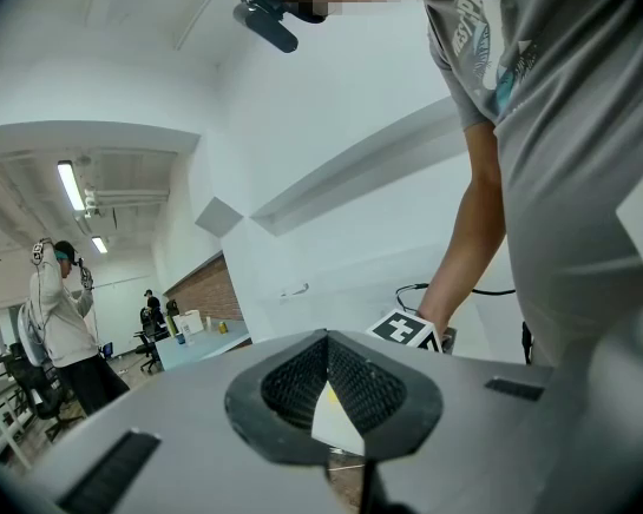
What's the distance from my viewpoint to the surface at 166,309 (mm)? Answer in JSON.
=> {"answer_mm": 2553}
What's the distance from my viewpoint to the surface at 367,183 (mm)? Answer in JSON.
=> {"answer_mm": 720}
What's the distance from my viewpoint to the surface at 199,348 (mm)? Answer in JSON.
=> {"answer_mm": 1135}
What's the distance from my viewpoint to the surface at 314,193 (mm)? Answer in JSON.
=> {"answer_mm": 884}
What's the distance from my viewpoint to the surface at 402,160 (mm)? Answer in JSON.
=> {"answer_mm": 616}
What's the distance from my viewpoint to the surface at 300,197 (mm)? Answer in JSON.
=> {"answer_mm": 938}
